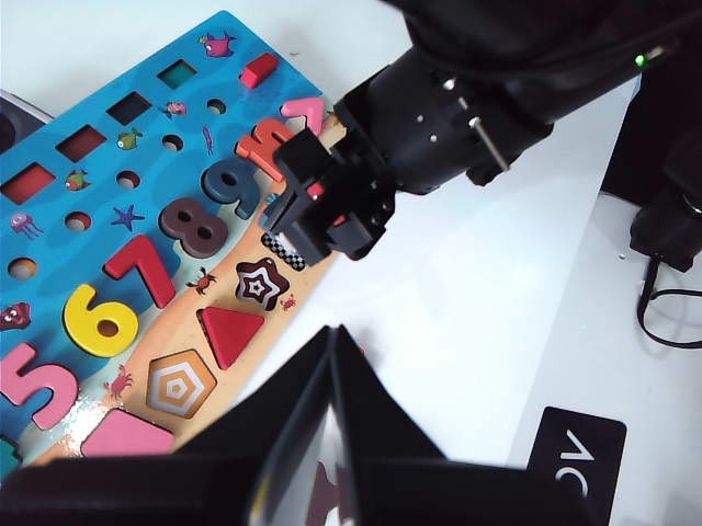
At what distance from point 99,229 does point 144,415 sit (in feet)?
0.411

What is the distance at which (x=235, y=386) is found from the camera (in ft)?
1.074

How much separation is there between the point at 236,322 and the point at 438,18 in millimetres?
253

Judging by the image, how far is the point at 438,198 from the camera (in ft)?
1.500

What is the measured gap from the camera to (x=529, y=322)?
1.361 feet

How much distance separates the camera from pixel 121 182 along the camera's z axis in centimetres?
35.4

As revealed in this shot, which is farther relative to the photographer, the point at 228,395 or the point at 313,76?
the point at 313,76

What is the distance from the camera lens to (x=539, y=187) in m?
0.494

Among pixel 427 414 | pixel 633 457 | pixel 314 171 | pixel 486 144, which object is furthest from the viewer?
pixel 633 457

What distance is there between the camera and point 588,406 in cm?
43.0

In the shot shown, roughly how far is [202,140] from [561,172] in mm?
351

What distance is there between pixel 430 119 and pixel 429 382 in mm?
239

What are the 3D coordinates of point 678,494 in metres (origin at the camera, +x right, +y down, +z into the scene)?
(0.257, 0.186, 0.402)

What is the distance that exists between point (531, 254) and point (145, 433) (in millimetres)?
338

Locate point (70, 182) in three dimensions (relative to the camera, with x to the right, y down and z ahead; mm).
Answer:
(-195, -55, 337)

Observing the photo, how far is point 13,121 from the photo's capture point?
357mm

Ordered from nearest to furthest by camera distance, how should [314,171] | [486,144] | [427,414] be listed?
[486,144] < [314,171] < [427,414]

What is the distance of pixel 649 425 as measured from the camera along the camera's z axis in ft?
1.413

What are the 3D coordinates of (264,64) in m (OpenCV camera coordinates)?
(-0.083, -0.174, 0.433)

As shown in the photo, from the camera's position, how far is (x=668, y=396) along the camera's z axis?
17.74 inches

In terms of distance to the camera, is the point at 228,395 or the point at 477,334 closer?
the point at 228,395

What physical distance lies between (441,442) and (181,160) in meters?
0.280

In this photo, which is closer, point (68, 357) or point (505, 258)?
point (68, 357)
